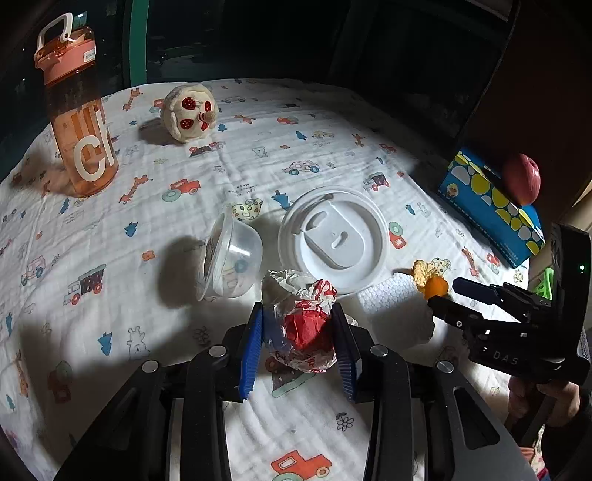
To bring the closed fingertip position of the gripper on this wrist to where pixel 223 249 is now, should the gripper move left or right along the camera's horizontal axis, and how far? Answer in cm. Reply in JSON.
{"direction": "left", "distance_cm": 4.2}

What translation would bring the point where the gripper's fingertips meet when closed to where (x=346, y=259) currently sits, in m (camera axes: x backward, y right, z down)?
(-0.039, 0.039, -0.029)

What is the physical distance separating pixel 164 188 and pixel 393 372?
268mm

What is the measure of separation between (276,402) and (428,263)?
0.195 metres

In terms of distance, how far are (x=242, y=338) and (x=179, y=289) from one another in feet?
0.357

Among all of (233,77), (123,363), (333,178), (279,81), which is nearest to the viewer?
(123,363)

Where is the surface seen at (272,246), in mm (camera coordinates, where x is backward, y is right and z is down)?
(-206, -21, -5)

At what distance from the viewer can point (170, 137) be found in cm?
28.4

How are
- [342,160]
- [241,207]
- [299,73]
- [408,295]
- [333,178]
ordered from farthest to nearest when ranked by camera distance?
[299,73] > [342,160] > [333,178] > [241,207] > [408,295]

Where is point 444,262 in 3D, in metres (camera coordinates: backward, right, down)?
(-0.241, 0.186, 0.014)

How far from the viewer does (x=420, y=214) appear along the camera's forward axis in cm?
28.6

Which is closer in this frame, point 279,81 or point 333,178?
point 333,178

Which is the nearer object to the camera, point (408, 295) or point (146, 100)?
point (408, 295)

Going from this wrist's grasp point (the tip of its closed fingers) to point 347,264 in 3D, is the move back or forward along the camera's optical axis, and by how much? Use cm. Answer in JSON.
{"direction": "forward", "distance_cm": 4.0}

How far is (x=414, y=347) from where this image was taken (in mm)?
172

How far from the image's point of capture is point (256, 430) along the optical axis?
117 mm

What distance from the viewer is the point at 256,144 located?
30.2 cm

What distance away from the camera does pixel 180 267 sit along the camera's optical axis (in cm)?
17.5

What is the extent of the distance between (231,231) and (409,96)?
704 millimetres

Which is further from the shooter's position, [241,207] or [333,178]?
[333,178]

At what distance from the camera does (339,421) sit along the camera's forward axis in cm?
12.9

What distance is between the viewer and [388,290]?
0.564ft

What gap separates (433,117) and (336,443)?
0.745 metres

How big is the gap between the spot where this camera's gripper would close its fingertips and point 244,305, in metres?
0.056

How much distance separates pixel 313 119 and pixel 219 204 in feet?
0.986

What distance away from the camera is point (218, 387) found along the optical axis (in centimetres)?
6.1

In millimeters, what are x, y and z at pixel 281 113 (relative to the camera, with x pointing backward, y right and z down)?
(-386, -28, -269)
